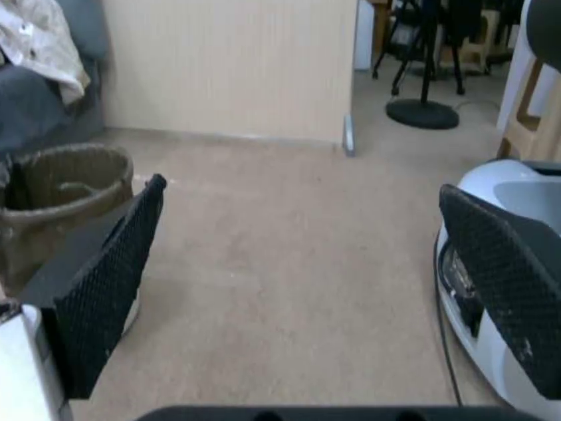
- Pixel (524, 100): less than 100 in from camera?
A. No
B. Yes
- B
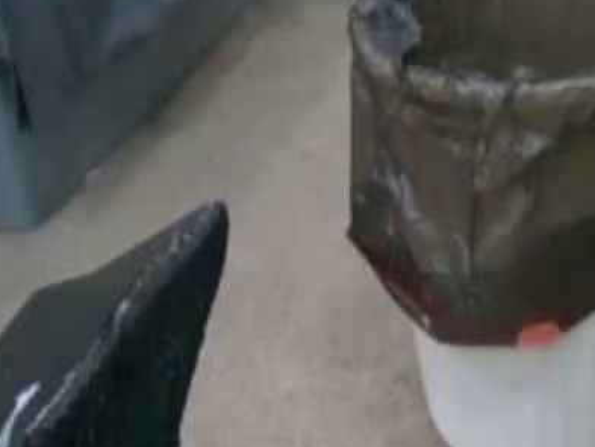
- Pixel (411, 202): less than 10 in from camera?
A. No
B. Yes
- A
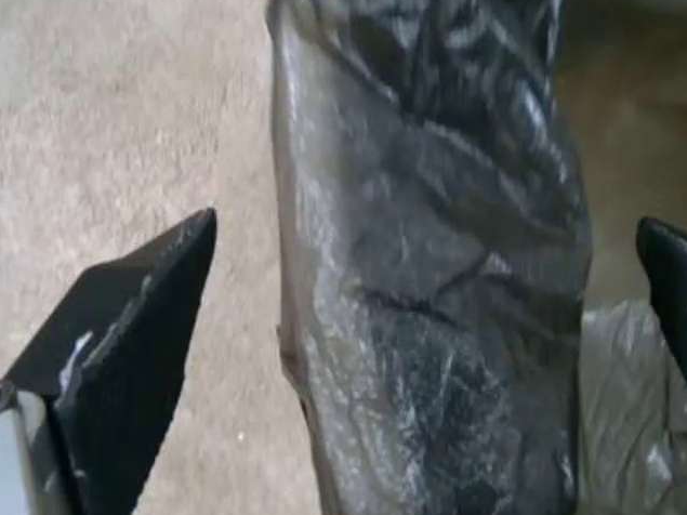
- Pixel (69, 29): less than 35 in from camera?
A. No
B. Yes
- B
